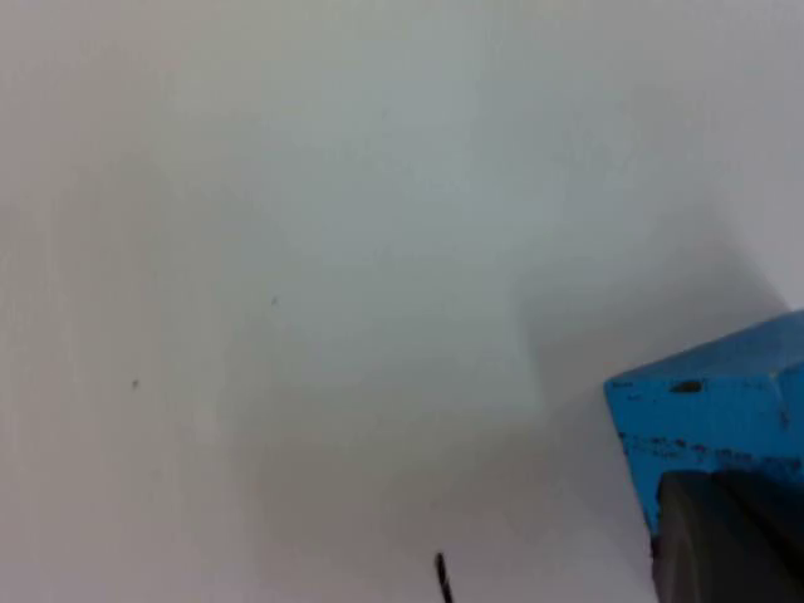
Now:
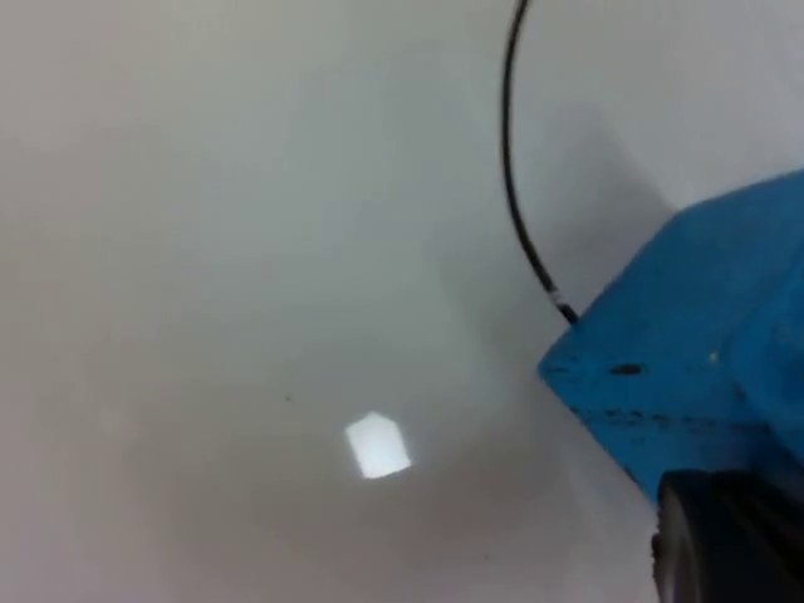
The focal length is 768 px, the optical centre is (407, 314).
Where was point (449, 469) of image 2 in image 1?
out of view
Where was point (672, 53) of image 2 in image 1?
out of view
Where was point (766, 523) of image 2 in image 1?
on the gripper
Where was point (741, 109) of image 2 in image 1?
out of view
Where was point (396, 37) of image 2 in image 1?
out of view
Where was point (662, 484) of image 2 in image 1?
on the gripper
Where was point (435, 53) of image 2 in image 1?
out of view
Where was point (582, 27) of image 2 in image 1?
out of view
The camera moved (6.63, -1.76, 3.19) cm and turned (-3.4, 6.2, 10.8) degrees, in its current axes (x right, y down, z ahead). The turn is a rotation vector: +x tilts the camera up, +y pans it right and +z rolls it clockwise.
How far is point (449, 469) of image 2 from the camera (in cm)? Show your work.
Match in image 1: out of view, so can't triangulate
Depth by eye ≈ 14.7 cm
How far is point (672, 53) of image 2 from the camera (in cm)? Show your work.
Match in image 1: out of view, so can't triangulate
Depth by eye ≈ 17.5 cm
